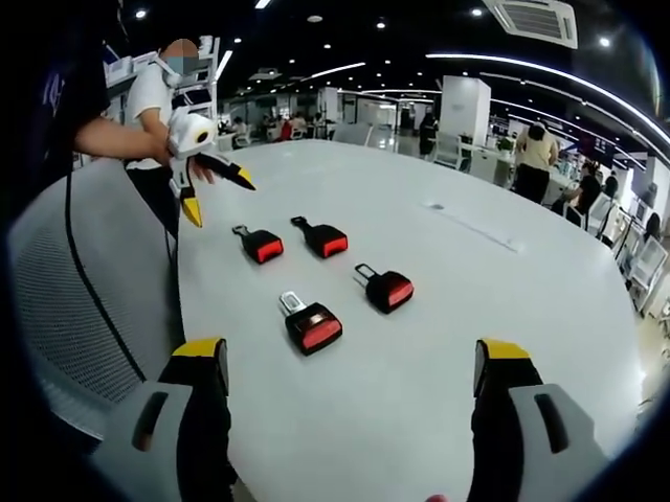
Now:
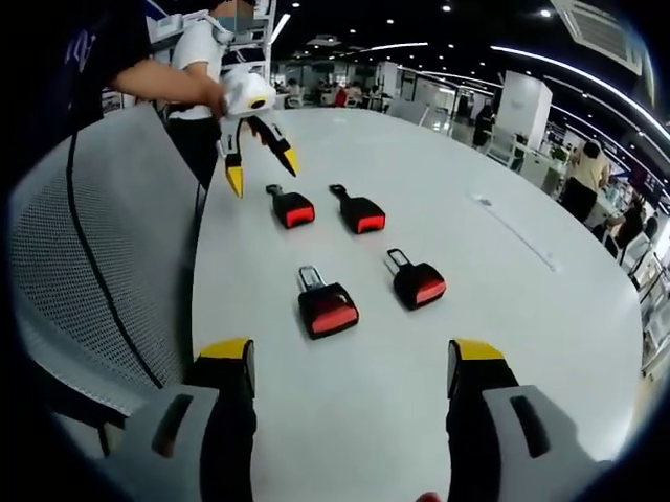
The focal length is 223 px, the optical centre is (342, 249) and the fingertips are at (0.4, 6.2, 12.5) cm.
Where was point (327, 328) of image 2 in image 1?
[316, 342]
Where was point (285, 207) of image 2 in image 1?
[254, 245]
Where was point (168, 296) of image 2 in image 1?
[159, 347]
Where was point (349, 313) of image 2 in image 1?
[333, 326]
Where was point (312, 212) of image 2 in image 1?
[280, 245]
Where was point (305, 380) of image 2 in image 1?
[307, 392]
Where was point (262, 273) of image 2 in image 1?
[246, 307]
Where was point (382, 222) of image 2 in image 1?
[345, 243]
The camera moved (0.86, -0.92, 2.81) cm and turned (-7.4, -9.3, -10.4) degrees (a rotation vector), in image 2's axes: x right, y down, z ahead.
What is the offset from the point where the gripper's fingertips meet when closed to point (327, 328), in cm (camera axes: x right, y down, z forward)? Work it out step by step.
Same point in image 1: (316, 342)
Lens distortion: too large to triangulate
Estimated depth ≈ 19.8 cm
Right of the camera ≈ -1.4 cm
Down from the camera ≈ 7.4 cm
From the fingertips = (right, down, depth) − fingertips = (-1.4, 7.4, 19.8) − (0.4, 6.2, 12.5) = (-1.8, 1.2, 7.3) cm
Between the fingers? no
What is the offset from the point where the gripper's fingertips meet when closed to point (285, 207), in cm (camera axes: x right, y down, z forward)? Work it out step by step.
Same point in image 1: (254, 245)
Lens distortion: too large to triangulate
Estimated depth ≈ 31.7 cm
Right of the camera ≈ -8.4 cm
Down from the camera ≈ -6.2 cm
From the fingertips = (right, down, depth) − fingertips = (-8.4, -6.2, 31.7) − (0.4, 6.2, 12.5) = (-8.8, -12.4, 19.2) cm
Between the fingers? no
